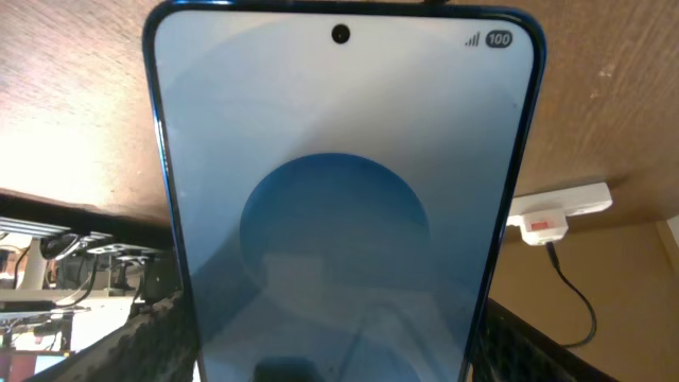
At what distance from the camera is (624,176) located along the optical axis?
0.402 meters

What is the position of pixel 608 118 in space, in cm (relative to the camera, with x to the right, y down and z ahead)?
(20.8, -5.7, 26.4)

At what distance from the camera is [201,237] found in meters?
0.079

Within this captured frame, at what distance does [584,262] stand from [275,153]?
857 mm

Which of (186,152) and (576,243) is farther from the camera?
(576,243)

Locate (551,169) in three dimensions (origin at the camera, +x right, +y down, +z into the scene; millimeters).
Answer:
(221, -24, 358)

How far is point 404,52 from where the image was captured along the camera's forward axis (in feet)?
0.209

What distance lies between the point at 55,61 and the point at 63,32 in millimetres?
23

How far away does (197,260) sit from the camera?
8.2cm

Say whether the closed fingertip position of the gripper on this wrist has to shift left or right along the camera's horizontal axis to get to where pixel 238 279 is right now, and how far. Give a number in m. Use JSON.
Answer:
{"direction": "left", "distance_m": 0.024}

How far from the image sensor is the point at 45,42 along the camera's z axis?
0.154 m

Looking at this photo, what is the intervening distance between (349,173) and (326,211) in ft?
0.034

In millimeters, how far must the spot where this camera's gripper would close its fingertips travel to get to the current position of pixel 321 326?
7

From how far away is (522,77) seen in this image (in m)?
0.064

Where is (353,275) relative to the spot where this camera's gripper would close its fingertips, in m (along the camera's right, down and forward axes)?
(0.004, -0.014, -0.013)

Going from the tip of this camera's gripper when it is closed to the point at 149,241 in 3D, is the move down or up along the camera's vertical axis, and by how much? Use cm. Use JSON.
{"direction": "down", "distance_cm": 3.2}

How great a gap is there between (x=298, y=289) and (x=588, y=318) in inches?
32.51

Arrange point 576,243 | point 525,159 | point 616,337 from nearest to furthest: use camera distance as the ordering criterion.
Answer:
point 525,159
point 616,337
point 576,243

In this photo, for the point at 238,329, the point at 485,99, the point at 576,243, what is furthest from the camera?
the point at 576,243

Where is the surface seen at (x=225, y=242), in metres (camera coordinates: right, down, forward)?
(-0.027, 0.012, 0.080)

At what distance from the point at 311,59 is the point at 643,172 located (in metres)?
0.486

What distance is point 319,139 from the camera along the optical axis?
2.77 inches

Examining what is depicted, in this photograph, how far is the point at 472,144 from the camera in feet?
0.227

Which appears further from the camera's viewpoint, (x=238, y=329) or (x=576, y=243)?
(x=576, y=243)

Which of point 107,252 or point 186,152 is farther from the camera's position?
point 107,252

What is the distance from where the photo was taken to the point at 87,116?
20.7 cm

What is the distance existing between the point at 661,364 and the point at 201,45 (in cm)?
90.5
